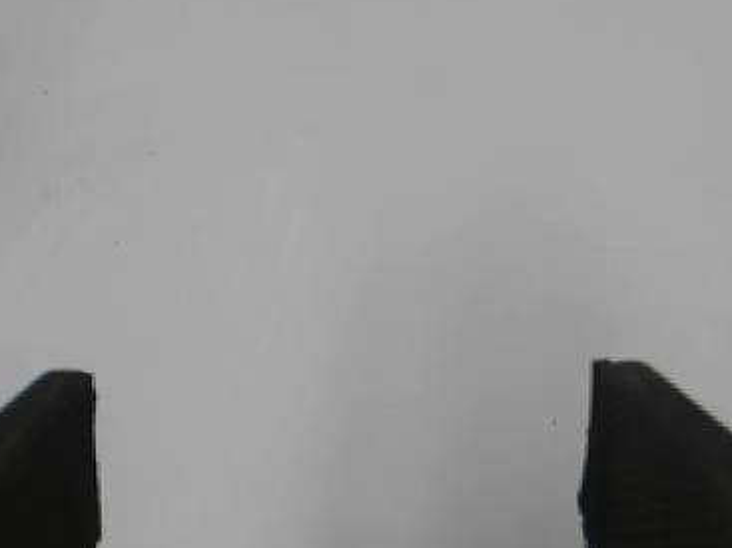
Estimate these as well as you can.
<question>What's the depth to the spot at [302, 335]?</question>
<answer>39.5 centimetres.</answer>
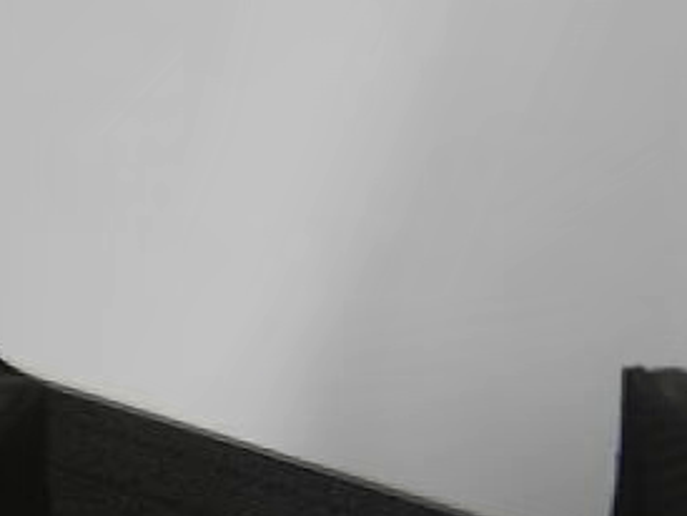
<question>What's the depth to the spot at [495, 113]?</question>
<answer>34.0 centimetres.</answer>
